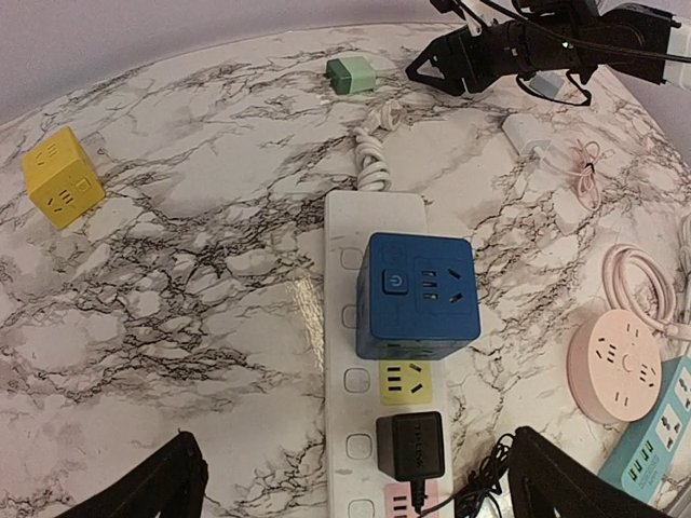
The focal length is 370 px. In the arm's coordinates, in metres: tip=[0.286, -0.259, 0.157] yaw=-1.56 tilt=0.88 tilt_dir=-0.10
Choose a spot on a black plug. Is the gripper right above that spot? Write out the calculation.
Black plug: at (408, 437)
Going straight down, the gripper lands at: (331, 441)
Gap right in the image ≈ 0.035 m
Gap up in the image ≈ 0.003 m
Image right, in the arm's axes = (cos(yaw), sin(yaw)) = (cos(-1.56), sin(-1.56)) = (0.011, -1.000)
Image up, in the arm's axes = (-sin(yaw), cos(yaw)) = (1.000, 0.011)
Move = gap right * image right + gap up * image up = 0.035 * (0.011, -1.000) + 0.003 * (1.000, 0.011) = (0.003, -0.035) m
Target = tip + move = (0.286, -0.259) + (0.003, -0.035) = (0.289, -0.294) m
Length of the move = sqrt(0.003^2 + (-0.035)^2) = 0.035 m
Lined up (within 0.02 m)? 0.035 >= 0.02, so no
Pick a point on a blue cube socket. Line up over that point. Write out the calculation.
Blue cube socket: at (418, 310)
Going straight down, the gripper lands at: (331, 441)
Gap right in the image ≈ 0.040 m
Gap up in the image ≈ 0.066 m
Image right, in the arm's axes = (cos(yaw), sin(yaw)) = (cos(-1.56), sin(-1.56)) = (0.011, -1.000)
Image up, in the arm's axes = (-sin(yaw), cos(yaw)) = (1.000, 0.011)
Move = gap right * image right + gap up * image up = 0.040 * (0.011, -1.000) + 0.066 * (1.000, 0.011) = (0.066, -0.039) m
Target = tip + move = (0.286, -0.259) + (0.066, -0.039) = (0.352, -0.298) m
Length of the move = sqrt(0.066^2 + (-0.039)^2) = 0.077 m
Lined up to begin with (within 0.02 m)? 0.077 >= 0.02, so no
